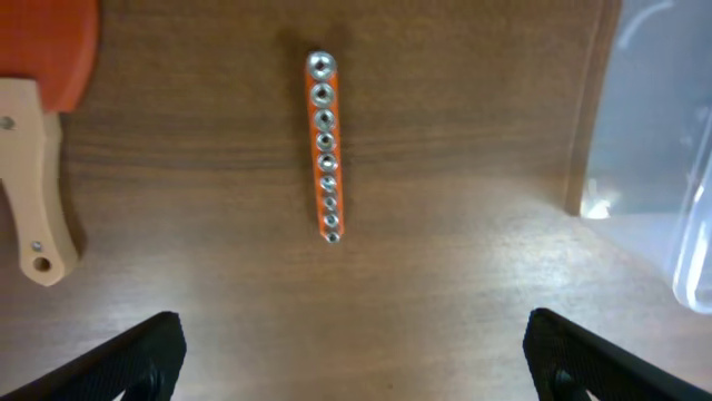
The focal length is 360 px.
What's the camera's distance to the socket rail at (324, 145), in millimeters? The camera is 222 mm from the socket rail at (324, 145).
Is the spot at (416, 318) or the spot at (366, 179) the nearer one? It looks like the spot at (366, 179) is nearer.
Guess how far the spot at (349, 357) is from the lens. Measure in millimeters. Approximately 300 mm.
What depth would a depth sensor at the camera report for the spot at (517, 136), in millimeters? The depth is 253 mm.
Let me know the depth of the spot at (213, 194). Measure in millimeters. Roughly 241 mm.
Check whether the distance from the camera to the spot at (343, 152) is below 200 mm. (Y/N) N
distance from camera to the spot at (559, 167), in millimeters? Roughly 264 mm from the viewpoint.
